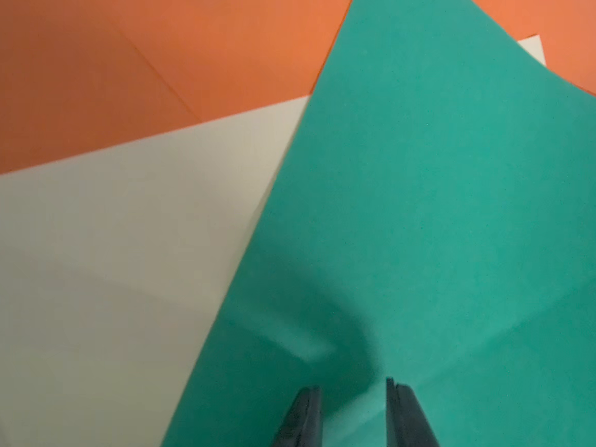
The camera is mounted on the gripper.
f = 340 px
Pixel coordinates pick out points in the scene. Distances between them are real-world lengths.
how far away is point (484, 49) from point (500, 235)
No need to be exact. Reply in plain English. The distance from point (500, 235) to point (484, 49) is 65 mm.
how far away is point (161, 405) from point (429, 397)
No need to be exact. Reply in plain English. The distance from point (429, 397) to point (161, 405) is 78 mm.
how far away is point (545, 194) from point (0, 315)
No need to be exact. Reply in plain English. The distance from point (0, 315) to point (545, 194) is 164 mm.
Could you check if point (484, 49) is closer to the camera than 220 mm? yes
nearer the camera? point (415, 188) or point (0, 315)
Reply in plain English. Of point (415, 188) and point (0, 315), nearest the camera position is point (0, 315).
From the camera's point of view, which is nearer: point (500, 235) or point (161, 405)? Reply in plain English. Of point (161, 405) and point (500, 235), the one nearer the lens is point (161, 405).
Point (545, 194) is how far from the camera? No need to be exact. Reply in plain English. The z-distance from the camera to point (545, 194) is 120 mm.
